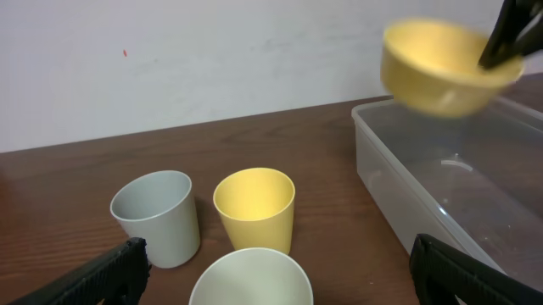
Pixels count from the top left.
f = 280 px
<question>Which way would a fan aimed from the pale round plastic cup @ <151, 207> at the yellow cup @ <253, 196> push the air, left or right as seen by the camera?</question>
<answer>right</answer>
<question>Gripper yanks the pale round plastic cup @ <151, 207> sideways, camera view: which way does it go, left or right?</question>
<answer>right</answer>
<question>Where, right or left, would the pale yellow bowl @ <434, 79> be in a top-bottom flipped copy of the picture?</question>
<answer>right</answer>
